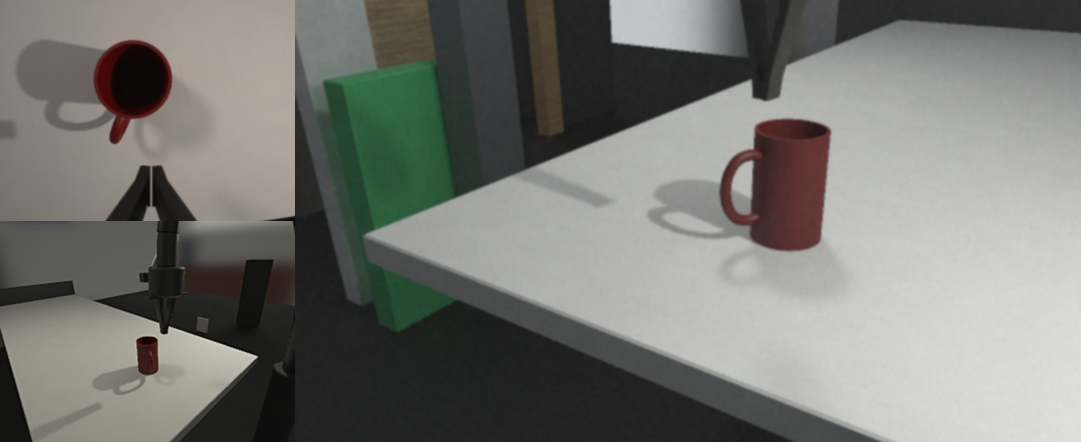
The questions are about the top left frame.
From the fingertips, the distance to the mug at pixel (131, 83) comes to 15.5 cm.
